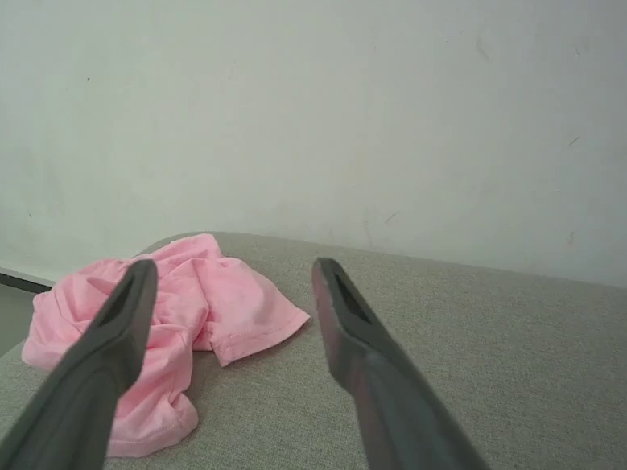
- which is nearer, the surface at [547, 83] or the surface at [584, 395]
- the surface at [584, 395]
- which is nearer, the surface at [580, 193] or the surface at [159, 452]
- the surface at [159, 452]
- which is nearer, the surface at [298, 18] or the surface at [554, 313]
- the surface at [554, 313]
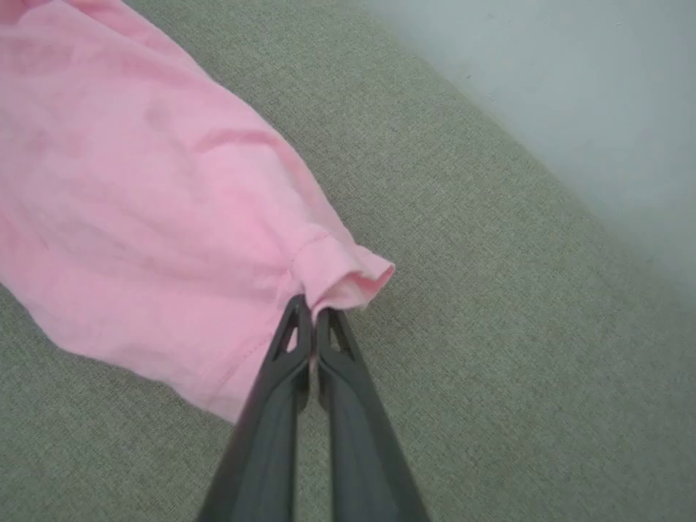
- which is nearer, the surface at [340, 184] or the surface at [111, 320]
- the surface at [111, 320]
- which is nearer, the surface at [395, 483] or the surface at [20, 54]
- the surface at [395, 483]
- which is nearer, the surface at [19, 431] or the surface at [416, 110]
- the surface at [19, 431]
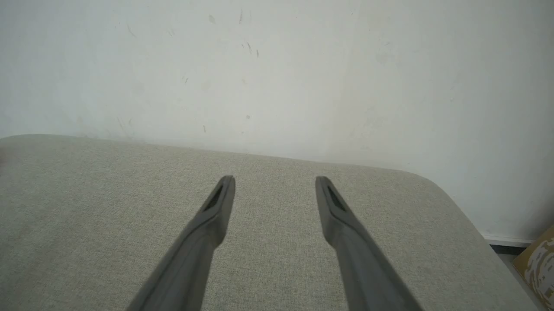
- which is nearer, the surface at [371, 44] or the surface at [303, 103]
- the surface at [371, 44]
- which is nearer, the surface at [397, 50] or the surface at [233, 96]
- the surface at [397, 50]
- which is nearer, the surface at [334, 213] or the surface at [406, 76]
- the surface at [334, 213]
